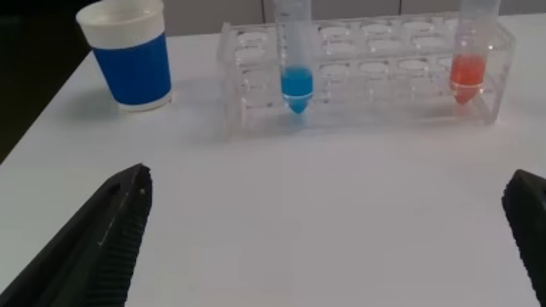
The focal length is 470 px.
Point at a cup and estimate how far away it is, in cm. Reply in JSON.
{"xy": [138, 78], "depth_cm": 43.6}
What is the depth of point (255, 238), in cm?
32.0
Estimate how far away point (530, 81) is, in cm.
45.7
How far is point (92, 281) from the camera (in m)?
0.084
